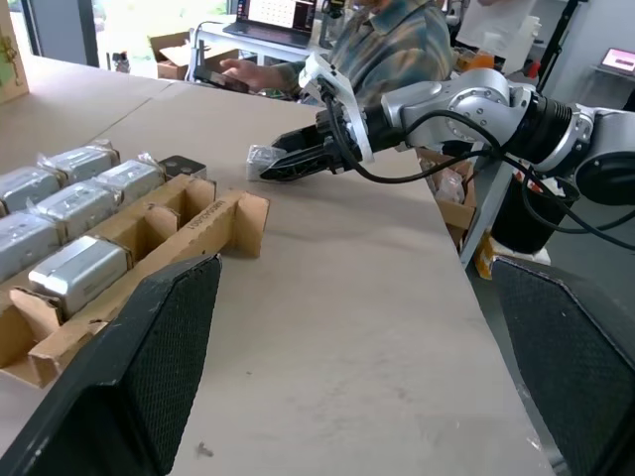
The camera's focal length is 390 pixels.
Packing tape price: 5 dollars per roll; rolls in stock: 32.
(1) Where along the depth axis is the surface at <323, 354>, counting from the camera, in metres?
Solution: Roughly 0.235 m from the viewpoint.
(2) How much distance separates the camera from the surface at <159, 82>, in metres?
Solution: Depth: 0.586 m.
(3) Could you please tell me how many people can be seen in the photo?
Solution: There is one person in view.
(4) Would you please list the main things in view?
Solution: Robot arm, table, cardboard tray, silver packages, laptop, person, cables, black gripper fingers
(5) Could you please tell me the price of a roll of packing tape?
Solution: 5 dollars per roll
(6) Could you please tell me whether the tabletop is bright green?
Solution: No, the tabletop is a beige or tan colour.
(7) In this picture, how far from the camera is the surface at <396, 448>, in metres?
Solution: Estimated at 0.195 m.
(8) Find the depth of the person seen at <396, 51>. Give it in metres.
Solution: Around 0.833 m.
